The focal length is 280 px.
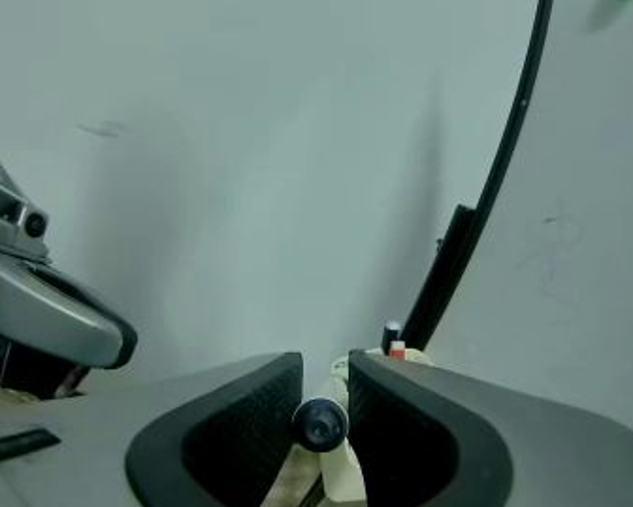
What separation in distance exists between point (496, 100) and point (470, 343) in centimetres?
71.5

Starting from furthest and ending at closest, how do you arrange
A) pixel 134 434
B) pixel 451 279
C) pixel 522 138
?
1. pixel 451 279
2. pixel 522 138
3. pixel 134 434

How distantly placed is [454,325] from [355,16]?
63.8 centimetres

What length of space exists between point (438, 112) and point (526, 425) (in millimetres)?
731

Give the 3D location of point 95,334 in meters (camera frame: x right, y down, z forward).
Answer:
(-0.104, 0.041, 0.117)

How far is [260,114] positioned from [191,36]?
0.230 m

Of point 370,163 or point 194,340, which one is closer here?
point 370,163

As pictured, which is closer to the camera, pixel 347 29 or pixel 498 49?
pixel 347 29

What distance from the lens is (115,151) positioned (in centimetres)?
54.9

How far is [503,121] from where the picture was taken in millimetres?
649

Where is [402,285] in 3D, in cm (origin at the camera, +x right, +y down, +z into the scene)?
(25.0, 9.8, 82.1)

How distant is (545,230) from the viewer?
7.07 inches

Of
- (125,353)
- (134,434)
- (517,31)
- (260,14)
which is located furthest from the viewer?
(517,31)

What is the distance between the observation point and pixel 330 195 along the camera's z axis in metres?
0.669

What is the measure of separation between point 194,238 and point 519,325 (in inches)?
25.99

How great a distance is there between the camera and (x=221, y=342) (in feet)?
2.657

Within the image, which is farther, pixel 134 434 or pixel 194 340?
pixel 194 340

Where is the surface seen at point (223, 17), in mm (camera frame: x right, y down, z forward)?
(-205, -485, 462)

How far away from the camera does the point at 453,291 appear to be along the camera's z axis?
27.8 cm

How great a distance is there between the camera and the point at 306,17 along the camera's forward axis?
48.4cm

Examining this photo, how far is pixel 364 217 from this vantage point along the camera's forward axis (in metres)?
0.709

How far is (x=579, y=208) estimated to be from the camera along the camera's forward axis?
0.499 feet

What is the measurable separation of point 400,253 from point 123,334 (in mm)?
722
